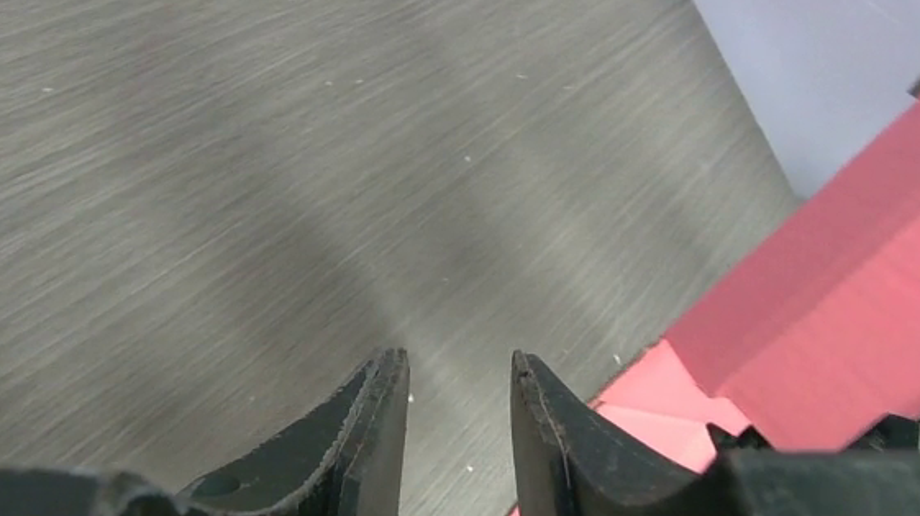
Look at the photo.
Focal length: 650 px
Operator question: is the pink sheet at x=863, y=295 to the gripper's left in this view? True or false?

False

